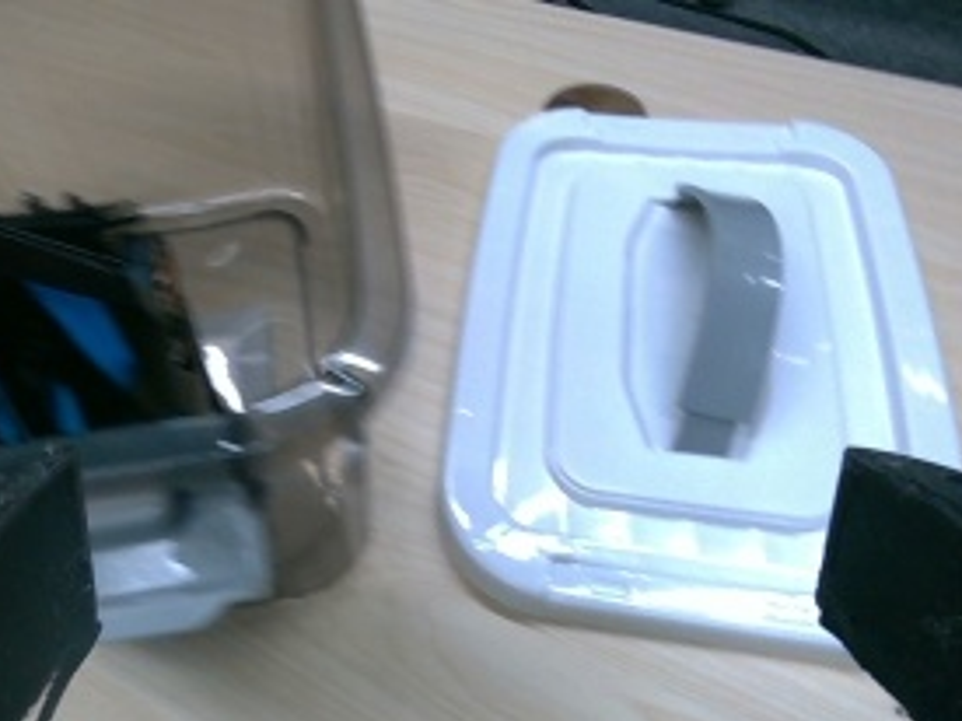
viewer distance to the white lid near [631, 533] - 24.6 centimetres
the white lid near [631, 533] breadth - 17.3 centimetres
